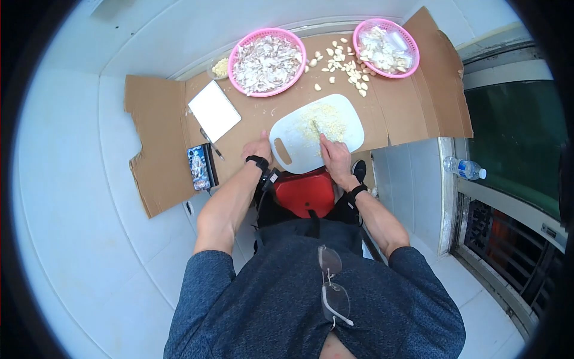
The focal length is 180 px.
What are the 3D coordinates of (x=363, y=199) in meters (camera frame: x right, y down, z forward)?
(0.202, 0.041, 0.497)

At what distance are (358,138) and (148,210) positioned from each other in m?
0.72

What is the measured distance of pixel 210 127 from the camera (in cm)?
60.5

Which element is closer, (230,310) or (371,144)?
(230,310)

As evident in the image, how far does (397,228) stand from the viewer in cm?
40.3

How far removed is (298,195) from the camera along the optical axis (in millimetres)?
988

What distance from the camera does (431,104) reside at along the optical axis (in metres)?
0.50

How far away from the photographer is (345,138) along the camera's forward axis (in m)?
0.60

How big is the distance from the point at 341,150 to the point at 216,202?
0.39m

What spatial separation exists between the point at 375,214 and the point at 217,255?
391 mm

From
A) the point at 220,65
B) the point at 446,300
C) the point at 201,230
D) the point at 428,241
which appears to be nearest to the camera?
the point at 446,300

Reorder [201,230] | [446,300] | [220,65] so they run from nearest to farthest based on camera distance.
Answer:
[446,300], [201,230], [220,65]

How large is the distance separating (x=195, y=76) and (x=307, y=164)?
1.846 ft

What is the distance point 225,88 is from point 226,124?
140mm

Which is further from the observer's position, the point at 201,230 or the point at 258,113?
the point at 258,113

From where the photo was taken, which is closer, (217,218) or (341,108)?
(217,218)

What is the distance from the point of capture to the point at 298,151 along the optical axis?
61.8 cm

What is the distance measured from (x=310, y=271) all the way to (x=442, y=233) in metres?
0.76

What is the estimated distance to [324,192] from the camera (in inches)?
37.91

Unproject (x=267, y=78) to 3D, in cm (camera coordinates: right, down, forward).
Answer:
(-7.6, -32.3, 48.9)

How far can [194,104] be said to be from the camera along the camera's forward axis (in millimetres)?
588

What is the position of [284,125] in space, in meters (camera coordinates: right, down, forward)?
(-0.028, -0.203, 0.602)

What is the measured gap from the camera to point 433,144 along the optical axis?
56.8 cm
